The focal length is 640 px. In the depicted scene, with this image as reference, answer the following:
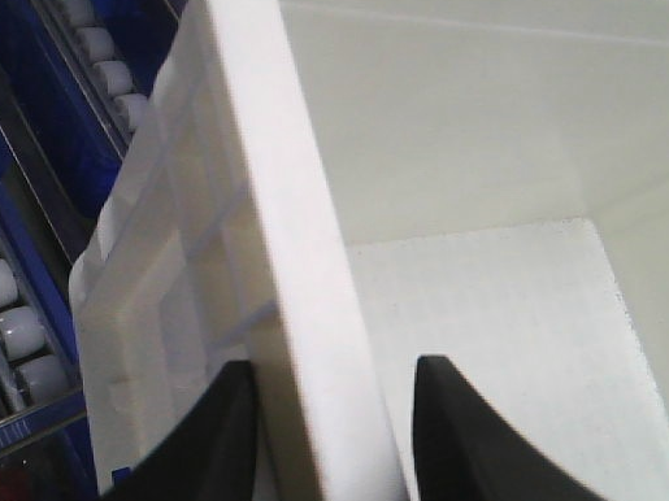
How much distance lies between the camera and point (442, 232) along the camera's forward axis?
406 mm

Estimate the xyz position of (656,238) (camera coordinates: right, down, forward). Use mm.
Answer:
(206, -8, 411)

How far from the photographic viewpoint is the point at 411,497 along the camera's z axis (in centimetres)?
7.4

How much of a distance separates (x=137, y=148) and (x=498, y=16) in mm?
118

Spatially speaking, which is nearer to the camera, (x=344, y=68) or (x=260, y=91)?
(x=260, y=91)

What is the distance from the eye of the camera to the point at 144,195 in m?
0.188

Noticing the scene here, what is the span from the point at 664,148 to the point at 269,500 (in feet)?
1.111

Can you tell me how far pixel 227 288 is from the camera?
135mm

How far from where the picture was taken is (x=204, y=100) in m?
0.132

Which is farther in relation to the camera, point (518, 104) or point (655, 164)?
point (655, 164)

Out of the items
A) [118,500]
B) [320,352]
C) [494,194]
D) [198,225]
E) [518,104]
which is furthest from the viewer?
[494,194]

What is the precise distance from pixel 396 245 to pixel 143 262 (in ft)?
0.637

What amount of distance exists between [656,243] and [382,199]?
0.204 m

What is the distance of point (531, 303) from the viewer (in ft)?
1.324

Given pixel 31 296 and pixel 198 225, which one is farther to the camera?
pixel 31 296

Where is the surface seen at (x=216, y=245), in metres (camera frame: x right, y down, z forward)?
(-0.025, -0.001, 0.134)

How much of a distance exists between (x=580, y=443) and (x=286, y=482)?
1.177ft

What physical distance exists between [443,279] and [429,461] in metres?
0.306

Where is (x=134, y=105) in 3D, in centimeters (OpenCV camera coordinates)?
(-16.5, -11.9, 52.9)

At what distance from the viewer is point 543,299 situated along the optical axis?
1.342 feet

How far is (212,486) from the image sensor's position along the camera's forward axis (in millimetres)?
79

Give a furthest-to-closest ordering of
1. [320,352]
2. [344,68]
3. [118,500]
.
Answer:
[344,68]
[320,352]
[118,500]

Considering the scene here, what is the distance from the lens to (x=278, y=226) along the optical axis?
4.41 inches
